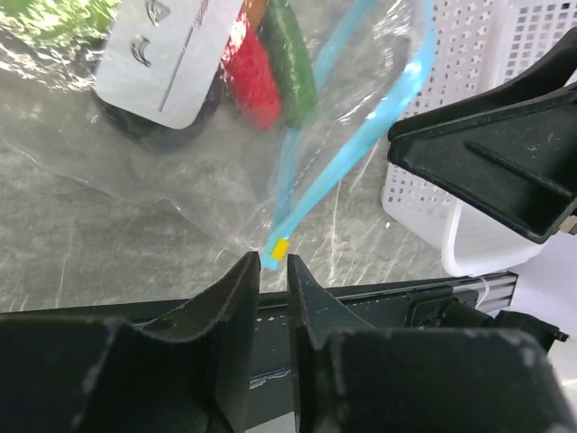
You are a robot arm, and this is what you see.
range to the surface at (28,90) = 18.5 centimetres
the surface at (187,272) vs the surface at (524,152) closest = The surface at (524,152)
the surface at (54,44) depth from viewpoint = 18.7 centimetres
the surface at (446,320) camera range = 51.7 centimetres
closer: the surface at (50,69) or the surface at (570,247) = The surface at (50,69)
